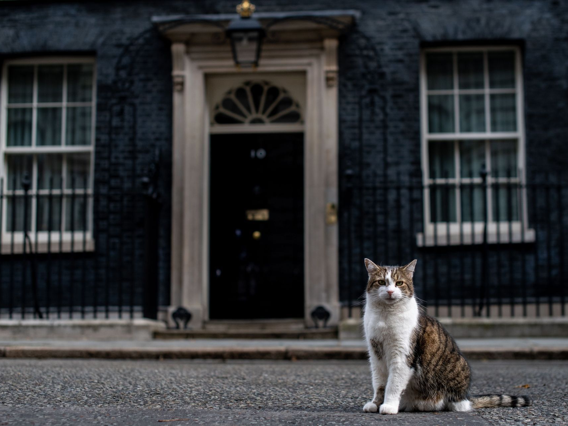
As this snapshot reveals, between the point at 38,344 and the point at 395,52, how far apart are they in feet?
19.9

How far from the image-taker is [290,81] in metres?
10.5

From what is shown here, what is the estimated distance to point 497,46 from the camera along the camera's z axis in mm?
10341

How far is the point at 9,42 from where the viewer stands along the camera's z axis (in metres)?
10.6

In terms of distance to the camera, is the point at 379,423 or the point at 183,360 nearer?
the point at 379,423

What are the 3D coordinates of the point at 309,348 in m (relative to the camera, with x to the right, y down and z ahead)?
(0.27, 1.41, 7.60)

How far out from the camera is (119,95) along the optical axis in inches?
408

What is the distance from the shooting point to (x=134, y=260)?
1003cm

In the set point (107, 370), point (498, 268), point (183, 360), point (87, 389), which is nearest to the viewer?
point (87, 389)

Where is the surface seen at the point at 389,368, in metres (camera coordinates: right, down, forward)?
(0.58, 0.84, 3.96)

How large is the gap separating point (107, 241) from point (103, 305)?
0.99 metres

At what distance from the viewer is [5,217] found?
10.4 metres

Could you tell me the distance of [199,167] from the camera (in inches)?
396

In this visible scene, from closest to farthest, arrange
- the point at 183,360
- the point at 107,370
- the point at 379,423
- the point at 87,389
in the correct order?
the point at 379,423 < the point at 87,389 < the point at 107,370 < the point at 183,360

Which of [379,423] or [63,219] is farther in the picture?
[63,219]

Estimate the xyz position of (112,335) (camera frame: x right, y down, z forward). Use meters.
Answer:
(-2.06, 1.47, 8.76)

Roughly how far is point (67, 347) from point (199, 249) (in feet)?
8.93

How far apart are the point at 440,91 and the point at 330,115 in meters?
1.69

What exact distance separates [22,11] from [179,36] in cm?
244

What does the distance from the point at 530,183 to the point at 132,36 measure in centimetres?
596

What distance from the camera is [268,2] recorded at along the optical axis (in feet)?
33.9

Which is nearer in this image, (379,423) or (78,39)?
(379,423)

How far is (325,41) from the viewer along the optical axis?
10115 mm
